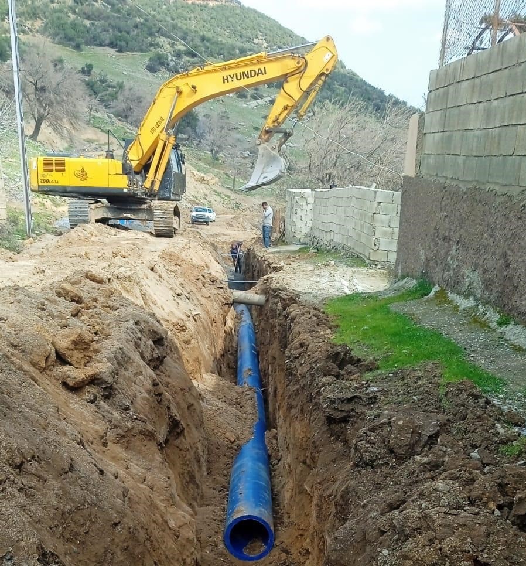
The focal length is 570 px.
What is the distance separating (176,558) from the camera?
4711 millimetres

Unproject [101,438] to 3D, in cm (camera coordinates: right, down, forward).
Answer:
(-135, 130, 481)

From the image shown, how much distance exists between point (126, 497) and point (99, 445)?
67 cm

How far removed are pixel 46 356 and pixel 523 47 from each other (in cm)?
564

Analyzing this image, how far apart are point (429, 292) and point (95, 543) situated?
238 inches

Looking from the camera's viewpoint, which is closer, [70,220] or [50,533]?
[50,533]

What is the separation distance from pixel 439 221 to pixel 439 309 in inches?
58.4

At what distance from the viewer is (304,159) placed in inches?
1531

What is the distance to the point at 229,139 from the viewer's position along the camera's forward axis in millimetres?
53531

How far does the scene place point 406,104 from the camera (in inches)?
1809

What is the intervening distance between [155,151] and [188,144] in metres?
38.3

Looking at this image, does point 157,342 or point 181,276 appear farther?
point 181,276

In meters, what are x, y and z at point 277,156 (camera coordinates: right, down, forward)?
(0.37, -3.15, 14.29)

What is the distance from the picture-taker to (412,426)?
402 centimetres

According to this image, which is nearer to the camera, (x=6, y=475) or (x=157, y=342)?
(x=6, y=475)

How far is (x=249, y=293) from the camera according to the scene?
42.7 ft

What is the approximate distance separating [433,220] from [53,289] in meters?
5.39

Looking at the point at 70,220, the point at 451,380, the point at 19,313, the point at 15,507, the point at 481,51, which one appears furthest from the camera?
the point at 70,220

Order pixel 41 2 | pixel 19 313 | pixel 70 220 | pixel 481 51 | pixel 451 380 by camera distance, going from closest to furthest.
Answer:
1. pixel 451 380
2. pixel 19 313
3. pixel 481 51
4. pixel 70 220
5. pixel 41 2

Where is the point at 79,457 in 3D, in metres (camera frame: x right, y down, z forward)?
(-1.28, 1.22, 4.01)

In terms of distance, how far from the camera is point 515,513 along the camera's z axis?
2.84m

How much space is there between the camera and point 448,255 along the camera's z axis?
780 centimetres

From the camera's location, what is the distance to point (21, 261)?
37.0 feet
